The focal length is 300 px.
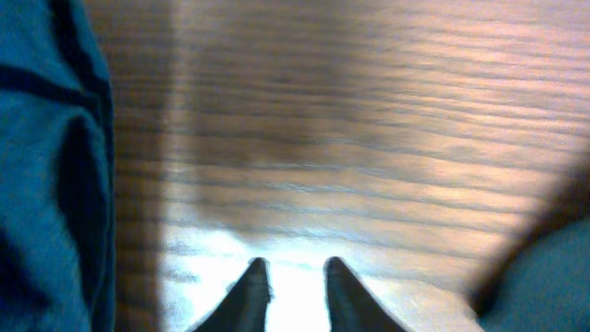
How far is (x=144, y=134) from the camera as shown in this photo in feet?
0.418

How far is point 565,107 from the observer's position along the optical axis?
14.1 cm

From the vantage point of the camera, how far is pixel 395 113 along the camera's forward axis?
0.443ft

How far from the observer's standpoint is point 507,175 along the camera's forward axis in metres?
0.143

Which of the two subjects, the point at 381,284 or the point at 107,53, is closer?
the point at 107,53

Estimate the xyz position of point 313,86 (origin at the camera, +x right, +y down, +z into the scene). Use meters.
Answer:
(0.007, -0.035, 0.131)

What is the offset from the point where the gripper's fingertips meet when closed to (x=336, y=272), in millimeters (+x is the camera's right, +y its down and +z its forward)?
(11, -5, -14)

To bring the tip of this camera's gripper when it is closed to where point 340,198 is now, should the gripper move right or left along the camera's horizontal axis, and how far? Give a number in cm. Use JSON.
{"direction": "right", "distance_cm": 2.1}

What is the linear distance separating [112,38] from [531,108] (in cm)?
19.0

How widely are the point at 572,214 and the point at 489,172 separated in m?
0.050

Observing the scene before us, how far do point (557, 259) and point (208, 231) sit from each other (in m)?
0.168

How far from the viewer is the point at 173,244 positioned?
0.134m

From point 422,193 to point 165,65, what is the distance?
0.420 ft

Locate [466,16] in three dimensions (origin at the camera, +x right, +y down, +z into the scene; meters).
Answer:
(0.075, -0.067, 0.133)

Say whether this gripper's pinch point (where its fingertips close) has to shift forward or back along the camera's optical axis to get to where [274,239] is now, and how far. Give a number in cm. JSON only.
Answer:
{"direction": "forward", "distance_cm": 4.2}

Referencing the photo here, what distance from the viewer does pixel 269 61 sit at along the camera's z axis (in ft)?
0.421

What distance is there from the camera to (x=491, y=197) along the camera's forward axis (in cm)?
14.3

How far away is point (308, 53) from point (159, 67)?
0.208 feet

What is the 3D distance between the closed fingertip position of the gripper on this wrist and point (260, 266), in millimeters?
14

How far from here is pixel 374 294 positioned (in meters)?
0.144

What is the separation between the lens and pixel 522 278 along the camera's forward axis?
14.6 centimetres

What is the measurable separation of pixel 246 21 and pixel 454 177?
0.384 feet

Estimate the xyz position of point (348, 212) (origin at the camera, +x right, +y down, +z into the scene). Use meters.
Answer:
(0.024, 0.021, 0.139)
